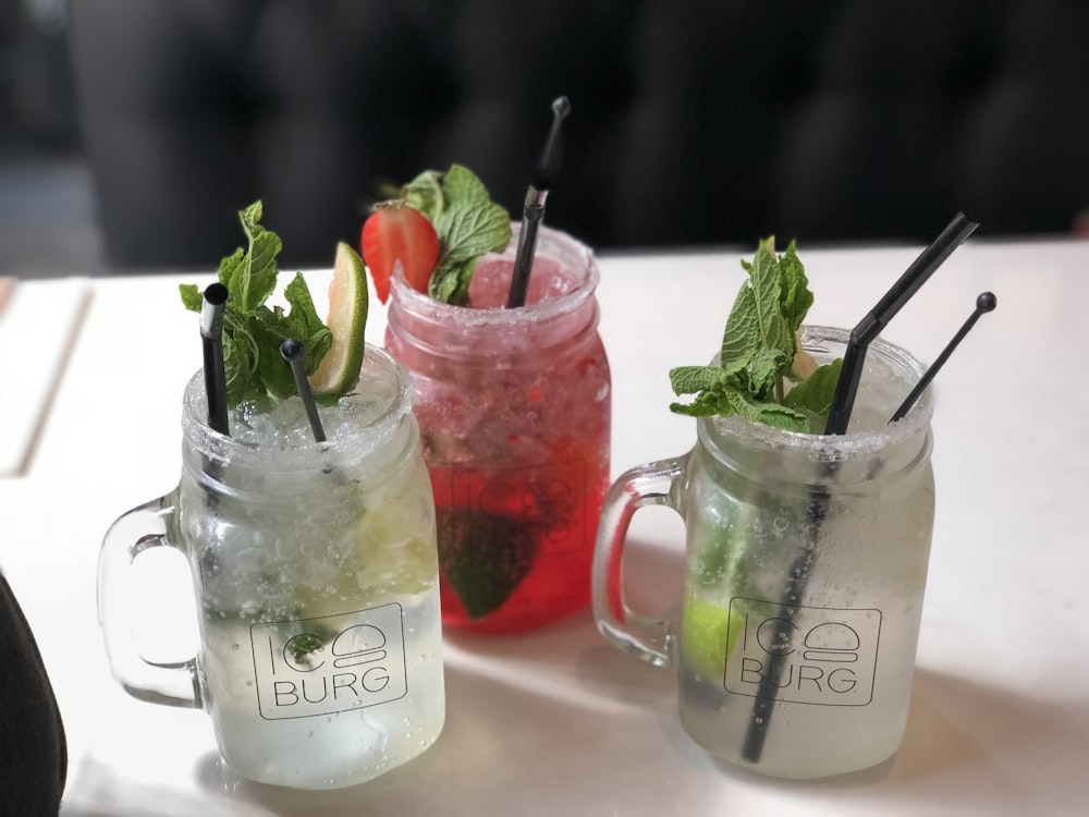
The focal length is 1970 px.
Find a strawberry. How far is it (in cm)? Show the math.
Position in the image: (399, 245)
Endpoints: (389, 202), (414, 289)
Apparent size = sqrt((414 - 389)^2 + (289 - 202)^2) = 91 px
Physical size ≈ 2.9 cm
Distance from the camera = focal length * physical size / apparent size = 1970 * 2.9 / 91 = 62.8 cm
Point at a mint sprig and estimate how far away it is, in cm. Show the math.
Position in the image: (261, 319)
Endpoints: (246, 208), (272, 395)
Apparent size = sqrt((272 - 246)^2 + (395 - 208)^2) = 189 px
Physical size ≈ 5.4 cm
Distance from the camera = focal length * physical size / apparent size = 1970 * 5.4 / 189 = 56.3 cm
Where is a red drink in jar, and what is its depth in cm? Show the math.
Position in the image: (513, 434)
Endpoints: (516, 224), (516, 630)
Apparent size = 630 - 224 = 406 px
Physical size ≈ 13.3 cm
Distance from the camera = focal length * physical size / apparent size = 1970 * 13.3 / 406 = 64.5 cm
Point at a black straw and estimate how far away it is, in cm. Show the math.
Position in the image: (837, 426)
Endpoints: (742, 753), (959, 212)
Apparent size = sqrt((959 - 742)^2 + (753 - 212)^2) = 583 px
Physical size ≈ 16.4 cm
Distance from the camera = focal length * physical size / apparent size = 1970 * 16.4 / 583 = 55.4 cm
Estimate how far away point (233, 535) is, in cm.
56.9
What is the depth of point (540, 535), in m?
0.66
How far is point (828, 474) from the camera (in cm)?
56.6
